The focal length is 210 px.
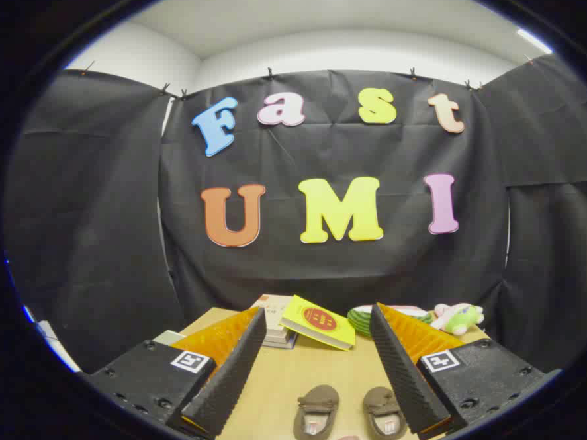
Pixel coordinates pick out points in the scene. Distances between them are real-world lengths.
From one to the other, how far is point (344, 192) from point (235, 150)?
1.741ft

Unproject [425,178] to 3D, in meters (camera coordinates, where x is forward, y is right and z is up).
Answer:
(0.756, 0.547, 0.205)

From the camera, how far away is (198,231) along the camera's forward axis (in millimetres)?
932

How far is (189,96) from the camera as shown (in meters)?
0.941

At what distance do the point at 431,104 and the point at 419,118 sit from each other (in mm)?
141

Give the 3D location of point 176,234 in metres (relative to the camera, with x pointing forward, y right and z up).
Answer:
(0.921, -0.573, -0.079)

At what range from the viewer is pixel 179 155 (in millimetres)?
933

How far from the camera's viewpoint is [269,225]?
0.869m

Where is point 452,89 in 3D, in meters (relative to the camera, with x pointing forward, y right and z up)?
(0.672, 0.829, 0.830)

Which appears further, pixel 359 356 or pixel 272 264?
pixel 272 264

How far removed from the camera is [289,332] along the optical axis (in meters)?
0.607

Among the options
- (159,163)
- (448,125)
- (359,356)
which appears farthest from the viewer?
(159,163)

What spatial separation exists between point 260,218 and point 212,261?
0.333 meters

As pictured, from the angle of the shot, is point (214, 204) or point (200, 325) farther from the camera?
point (214, 204)

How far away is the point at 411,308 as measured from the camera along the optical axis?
1.803 ft

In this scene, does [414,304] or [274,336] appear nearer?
[274,336]

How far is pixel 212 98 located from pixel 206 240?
86.8cm

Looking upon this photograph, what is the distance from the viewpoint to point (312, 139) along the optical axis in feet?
2.730

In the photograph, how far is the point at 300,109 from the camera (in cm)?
82.3

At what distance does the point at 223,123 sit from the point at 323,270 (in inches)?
35.43

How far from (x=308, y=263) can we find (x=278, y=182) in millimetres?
391

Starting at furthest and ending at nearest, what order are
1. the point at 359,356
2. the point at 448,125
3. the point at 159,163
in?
the point at 159,163 > the point at 448,125 > the point at 359,356

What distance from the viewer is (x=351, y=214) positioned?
816mm
